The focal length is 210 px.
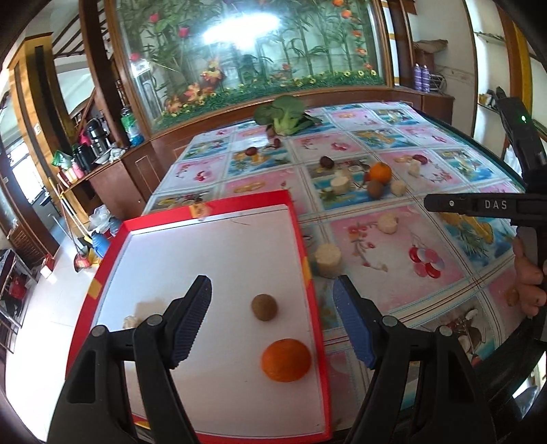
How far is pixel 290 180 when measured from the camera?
0.33m

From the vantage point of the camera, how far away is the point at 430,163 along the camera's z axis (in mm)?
298

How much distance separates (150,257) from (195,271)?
3.31 inches

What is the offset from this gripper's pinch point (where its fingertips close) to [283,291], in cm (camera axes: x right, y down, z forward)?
(1.1, 2.6, 5.4)

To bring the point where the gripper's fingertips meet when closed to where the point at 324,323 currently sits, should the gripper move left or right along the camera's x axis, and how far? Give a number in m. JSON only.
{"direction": "right", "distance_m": 0.044}

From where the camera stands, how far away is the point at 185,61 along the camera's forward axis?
3.175 ft

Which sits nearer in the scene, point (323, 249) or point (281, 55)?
point (323, 249)

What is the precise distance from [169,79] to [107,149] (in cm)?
71.3

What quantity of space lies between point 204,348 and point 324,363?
0.336 ft

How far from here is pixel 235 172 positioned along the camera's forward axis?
392 millimetres

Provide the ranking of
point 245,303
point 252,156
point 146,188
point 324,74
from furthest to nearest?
point 146,188, point 324,74, point 252,156, point 245,303

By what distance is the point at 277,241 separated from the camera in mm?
233

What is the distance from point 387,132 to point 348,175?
252mm

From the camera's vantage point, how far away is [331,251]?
7.18 inches

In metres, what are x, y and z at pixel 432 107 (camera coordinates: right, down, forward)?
(1.190, -0.872, 1.023)

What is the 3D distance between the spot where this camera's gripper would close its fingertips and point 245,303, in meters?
0.07

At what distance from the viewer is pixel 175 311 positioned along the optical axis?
0.08 m

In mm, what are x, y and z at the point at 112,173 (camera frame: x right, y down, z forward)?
(-1134, -368, 1152)

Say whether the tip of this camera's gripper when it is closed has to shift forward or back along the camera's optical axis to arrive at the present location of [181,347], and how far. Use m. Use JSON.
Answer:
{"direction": "back", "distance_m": 0.064}

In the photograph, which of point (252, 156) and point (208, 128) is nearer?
point (252, 156)

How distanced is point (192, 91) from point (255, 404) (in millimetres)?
1494

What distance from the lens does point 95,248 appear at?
1199mm

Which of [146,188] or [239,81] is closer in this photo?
[239,81]

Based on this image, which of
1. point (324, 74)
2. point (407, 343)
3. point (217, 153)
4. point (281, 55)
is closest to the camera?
point (407, 343)

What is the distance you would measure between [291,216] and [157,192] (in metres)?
0.30

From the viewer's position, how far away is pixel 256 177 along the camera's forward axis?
360 mm

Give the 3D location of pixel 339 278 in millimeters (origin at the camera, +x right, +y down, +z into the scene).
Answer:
(36, 28, 105)
